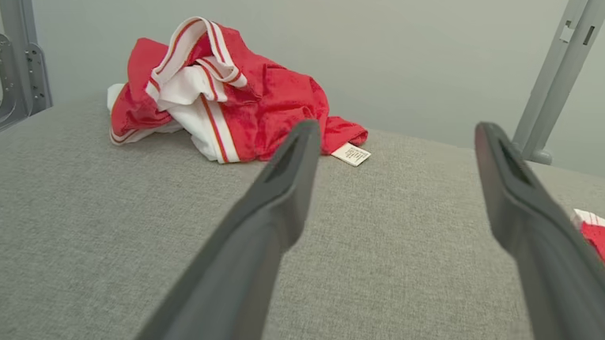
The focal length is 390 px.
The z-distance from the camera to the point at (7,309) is 245 mm.
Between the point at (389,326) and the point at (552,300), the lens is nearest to the point at (552,300).
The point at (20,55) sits 846 mm from the camera.
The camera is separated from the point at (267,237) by 78 mm.
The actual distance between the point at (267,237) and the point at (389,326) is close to 191 mm.
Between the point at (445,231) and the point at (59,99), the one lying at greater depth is the point at (59,99).
